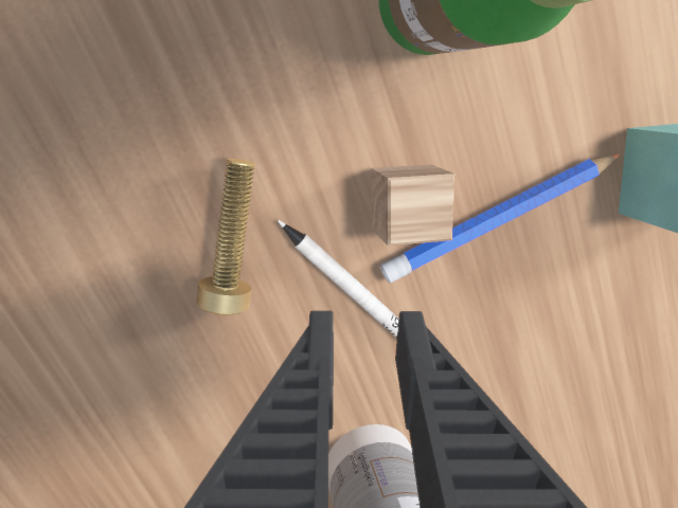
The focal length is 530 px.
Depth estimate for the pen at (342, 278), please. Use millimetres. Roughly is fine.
245
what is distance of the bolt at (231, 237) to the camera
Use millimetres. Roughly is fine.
221
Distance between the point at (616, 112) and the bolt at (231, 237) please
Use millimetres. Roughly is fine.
190
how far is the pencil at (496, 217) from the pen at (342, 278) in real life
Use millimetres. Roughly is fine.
77
